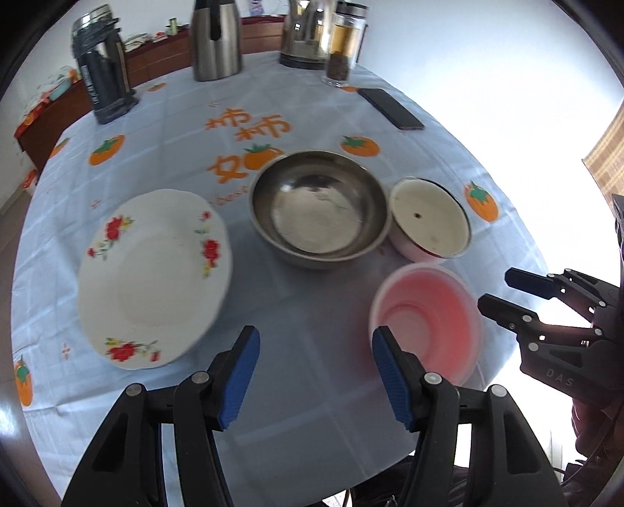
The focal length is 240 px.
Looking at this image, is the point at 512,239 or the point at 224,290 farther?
the point at 512,239

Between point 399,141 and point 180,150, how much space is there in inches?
14.09

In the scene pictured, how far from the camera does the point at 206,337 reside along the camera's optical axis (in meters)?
0.200

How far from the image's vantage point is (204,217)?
205 millimetres

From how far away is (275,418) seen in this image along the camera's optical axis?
17.9cm

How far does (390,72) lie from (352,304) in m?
2.222

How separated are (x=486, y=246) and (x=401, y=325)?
0.662 ft

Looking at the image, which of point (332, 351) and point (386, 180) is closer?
point (332, 351)

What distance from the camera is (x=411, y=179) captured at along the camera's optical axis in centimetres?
24.8

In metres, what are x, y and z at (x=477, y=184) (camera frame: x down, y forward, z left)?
(-0.153, 0.345, -0.298)

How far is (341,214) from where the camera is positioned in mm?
233

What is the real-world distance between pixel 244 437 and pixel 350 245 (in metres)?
0.201

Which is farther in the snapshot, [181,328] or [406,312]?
[406,312]

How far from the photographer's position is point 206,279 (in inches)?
7.55

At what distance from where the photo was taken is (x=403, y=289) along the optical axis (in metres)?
0.208

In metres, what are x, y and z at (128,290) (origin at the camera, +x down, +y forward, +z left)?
(0.022, 0.188, 0.188)

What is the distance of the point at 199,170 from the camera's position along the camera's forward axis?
0.276m

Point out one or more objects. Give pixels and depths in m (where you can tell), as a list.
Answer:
- light blue tablecloth (307, 296): 0.227 m
- kettle (307, 35)
- pink plastic bowl (424, 319): 0.228 m
- steel bowl (320, 206): 0.235 m
- white enamel bowl (429, 218): 0.284 m
